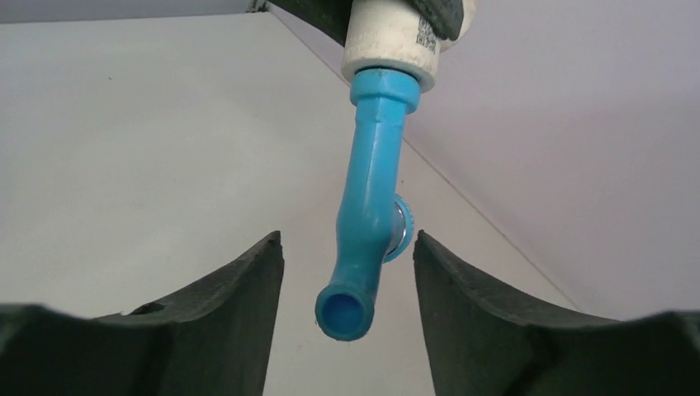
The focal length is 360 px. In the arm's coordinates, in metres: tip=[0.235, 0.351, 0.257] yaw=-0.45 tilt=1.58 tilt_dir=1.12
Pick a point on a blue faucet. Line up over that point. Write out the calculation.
Blue faucet: pixel (375, 218)
Going straight down, the gripper lands at: (349, 238)
Error right in the image ~ -0.004 m
Error up in the image ~ -0.010 m (as if seen from straight overhead; perspective puts the point's pixel above the landing spot)
Image right, in the arm's axes = (cos(yaw), sin(yaw)) = (cos(-0.45), sin(-0.45)) = (0.900, -0.435)
Image up, in the arm's axes = (-sin(yaw), cos(yaw)) = (0.435, 0.900)
Move = error right * image right + error up * image up = -0.004 * (0.900, -0.435) + (-0.010) * (0.435, 0.900) = (-0.008, -0.007) m
Goal = tip + move = (0.235, 0.351) + (-0.008, -0.007) = (0.227, 0.344) m
Length of the move = sqrt((-0.008)**2 + (-0.007)**2) = 0.011 m
Lined up before the move (within 0.02 m)? 0.011 < 0.02, so yes
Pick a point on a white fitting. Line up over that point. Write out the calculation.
White fitting: pixel (392, 41)
Going straight down, the gripper lands at: (349, 238)
Error right in the image ~ -0.016 m (as if seen from straight overhead; perspective puts the point's pixel right of the landing spot)
Error up in the image ~ 0.036 m
Image right, in the arm's axes = (cos(yaw), sin(yaw)) = (cos(-0.45), sin(-0.45)) = (0.900, -0.435)
Image up, in the arm's axes = (-sin(yaw), cos(yaw)) = (0.435, 0.900)
Move = error right * image right + error up * image up = -0.016 * (0.900, -0.435) + 0.036 * (0.435, 0.900) = (0.001, 0.039) m
Goal = tip + move = (0.235, 0.351) + (0.001, 0.039) = (0.236, 0.390) m
Length of the move = sqrt(0.001**2 + 0.039**2) = 0.039 m
Lined up before the move (within 0.02 m)? 0.039 >= 0.02, so no
